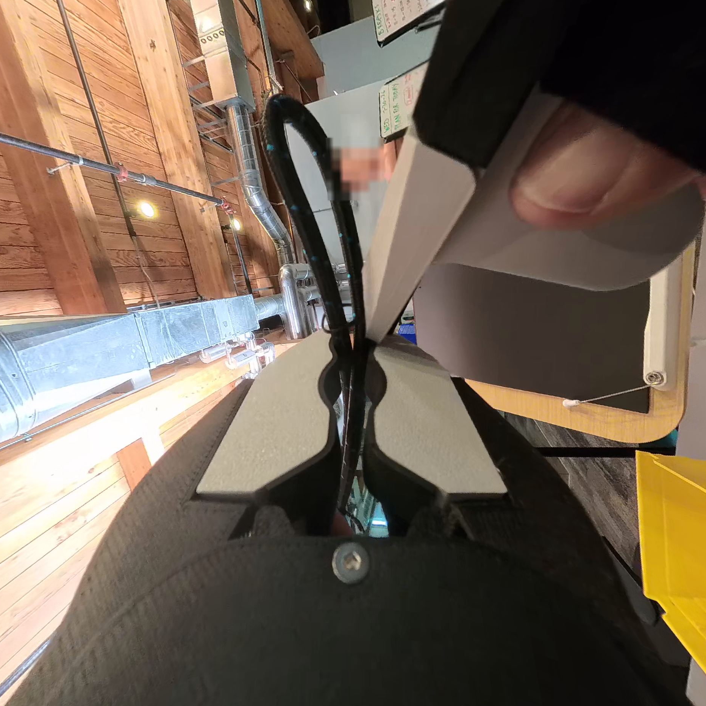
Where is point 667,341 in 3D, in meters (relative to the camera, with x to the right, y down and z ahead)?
(0.260, -0.010, 0.251)

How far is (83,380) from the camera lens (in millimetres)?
1355

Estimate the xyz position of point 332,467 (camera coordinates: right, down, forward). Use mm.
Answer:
(-5, 28, 74)

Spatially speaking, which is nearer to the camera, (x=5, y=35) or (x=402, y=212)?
(x=402, y=212)

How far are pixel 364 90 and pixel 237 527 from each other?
5211 mm

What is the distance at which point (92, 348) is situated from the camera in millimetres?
1393

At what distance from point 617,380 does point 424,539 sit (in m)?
0.348

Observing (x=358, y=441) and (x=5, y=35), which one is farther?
(x=5, y=35)

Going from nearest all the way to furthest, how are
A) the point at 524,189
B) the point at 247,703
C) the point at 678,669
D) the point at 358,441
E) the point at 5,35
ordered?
1. the point at 247,703
2. the point at 524,189
3. the point at 358,441
4. the point at 678,669
5. the point at 5,35

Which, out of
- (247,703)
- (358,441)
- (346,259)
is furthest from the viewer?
(358,441)

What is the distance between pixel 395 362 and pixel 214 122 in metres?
4.256

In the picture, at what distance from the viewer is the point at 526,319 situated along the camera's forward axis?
36.6cm

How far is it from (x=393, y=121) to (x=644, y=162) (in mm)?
1531

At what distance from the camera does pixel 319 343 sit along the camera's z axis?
0.110m

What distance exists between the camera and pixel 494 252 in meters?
0.072

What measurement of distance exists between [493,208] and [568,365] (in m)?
0.343

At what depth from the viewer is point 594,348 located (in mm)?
309

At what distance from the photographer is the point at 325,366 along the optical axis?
98mm

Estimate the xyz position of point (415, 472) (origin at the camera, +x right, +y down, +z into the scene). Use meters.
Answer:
(0.014, 0.026, 0.067)

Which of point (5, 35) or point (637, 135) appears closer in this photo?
point (637, 135)

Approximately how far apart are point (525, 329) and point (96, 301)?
8.028ft

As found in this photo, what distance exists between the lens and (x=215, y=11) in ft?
8.517

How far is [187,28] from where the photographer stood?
3.311m
